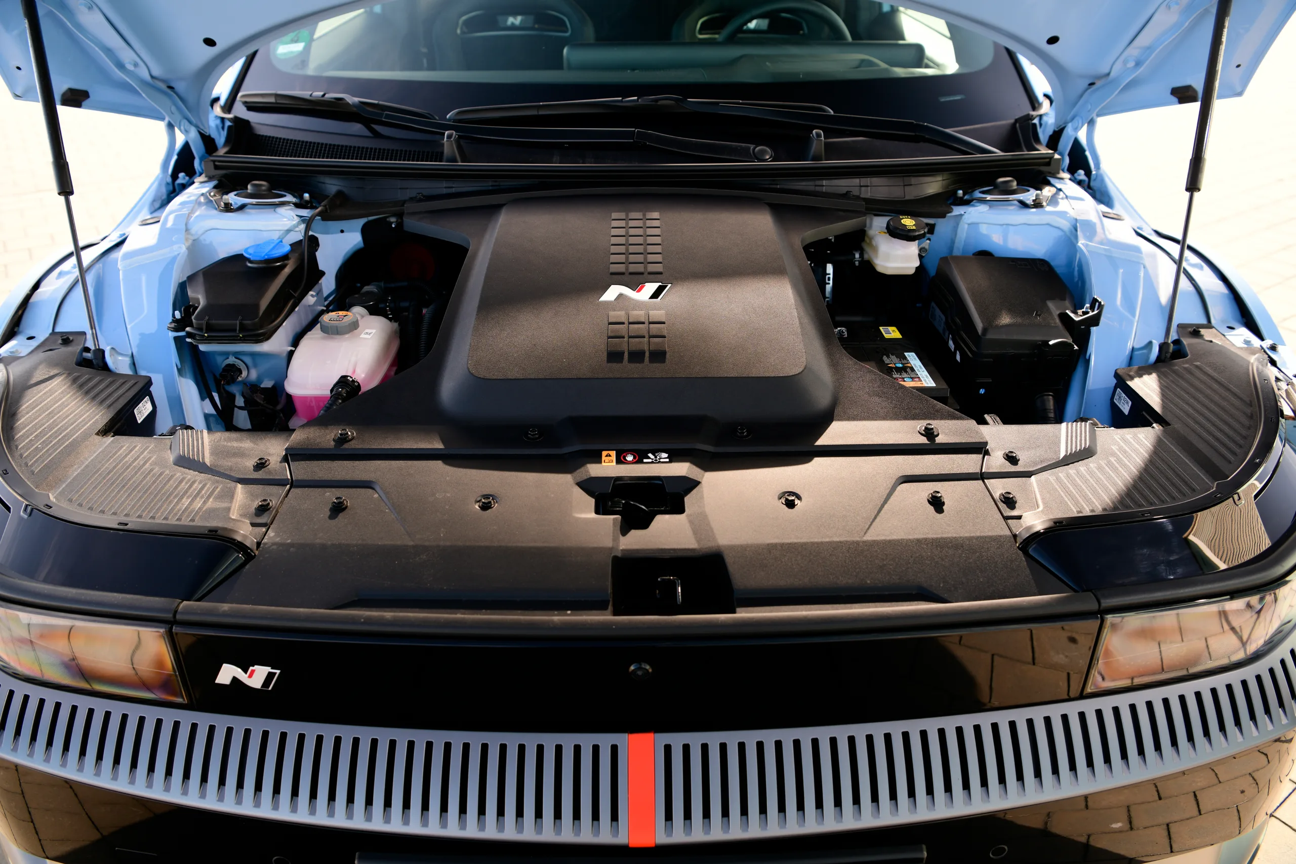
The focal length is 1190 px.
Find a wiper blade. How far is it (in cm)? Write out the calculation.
Location: (740, 108)
Edge pixels: (452, 112), (997, 151)
Size in pixels = √((997 - 452)² + (151 - 112)²) = 546 px
Real size ≈ 83.5 cm
Distance = focal length · real size / size in pixels = 1190 · 83.5 / 546 = 182.0 cm
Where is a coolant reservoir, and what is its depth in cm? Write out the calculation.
Location: (340, 359)
Edge pixels: (290, 395), (390, 321)
Size in pixels = √((390 - 290)² + (395 - 321)²) = 124 px
Real size ≈ 17.1 cm
Distance = focal length · real size / size in pixels = 1190 · 17.1 / 124 = 164.1 cm
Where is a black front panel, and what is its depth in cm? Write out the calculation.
Location: (630, 679)
Edge pixels: (190, 686), (1084, 672)
Size in pixels = √((1084 - 190)² + (686 - 672)²) = 894 px
Real size ≈ 89.1 cm
Distance = focal length · real size / size in pixels = 1190 · 89.1 / 894 = 118.6 cm
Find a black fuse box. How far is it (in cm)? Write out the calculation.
Location: (1003, 332)
Edge pixels: (970, 255), (1037, 418)
Size in pixels = √((1037 - 970)² + (418 - 255)²) = 176 px
Real size ≈ 25.0 cm
Distance = focal length · real size / size in pixels = 1190 · 25.0 / 176 = 169.0 cm
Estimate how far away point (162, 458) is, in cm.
139.6
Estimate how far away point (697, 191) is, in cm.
175.9
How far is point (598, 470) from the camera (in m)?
1.367
